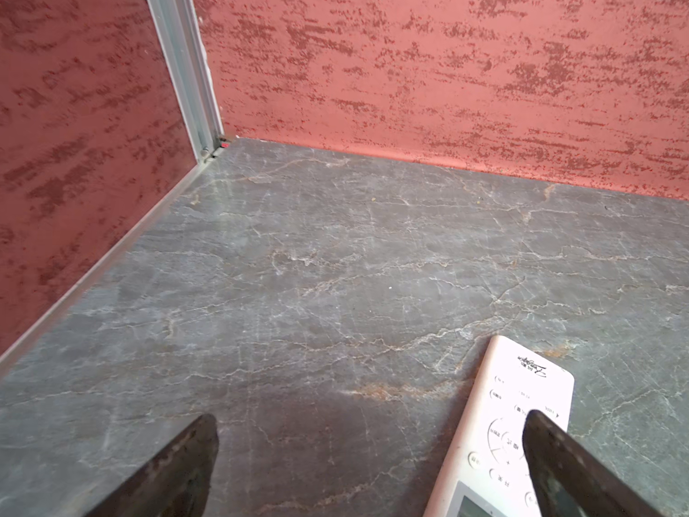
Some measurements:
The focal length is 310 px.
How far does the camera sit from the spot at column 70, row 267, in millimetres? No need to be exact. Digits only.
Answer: 313
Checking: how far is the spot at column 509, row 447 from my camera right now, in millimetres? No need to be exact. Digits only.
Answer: 163
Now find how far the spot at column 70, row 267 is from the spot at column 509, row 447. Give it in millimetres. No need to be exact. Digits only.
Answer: 390
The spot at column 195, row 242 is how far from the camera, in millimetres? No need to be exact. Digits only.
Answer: 295
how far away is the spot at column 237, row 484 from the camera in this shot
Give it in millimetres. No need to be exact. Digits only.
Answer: 169
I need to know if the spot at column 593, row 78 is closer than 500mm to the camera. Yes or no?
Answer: yes
